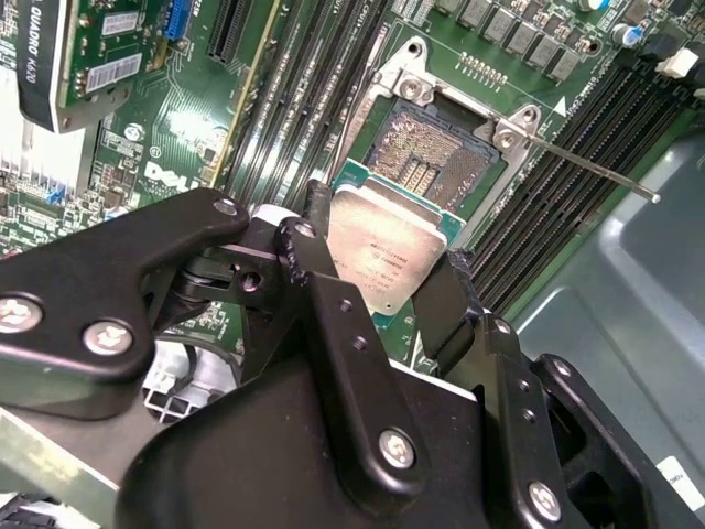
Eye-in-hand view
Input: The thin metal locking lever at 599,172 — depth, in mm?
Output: Looks like 142 millimetres.
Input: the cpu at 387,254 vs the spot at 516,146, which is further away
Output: That's the spot at 516,146.
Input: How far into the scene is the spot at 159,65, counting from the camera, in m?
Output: About 0.168 metres.
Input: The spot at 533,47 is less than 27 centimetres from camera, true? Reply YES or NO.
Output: YES.
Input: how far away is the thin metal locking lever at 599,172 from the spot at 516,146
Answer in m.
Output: Straight line: 0.048 metres.
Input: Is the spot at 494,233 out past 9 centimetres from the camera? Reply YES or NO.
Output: YES.
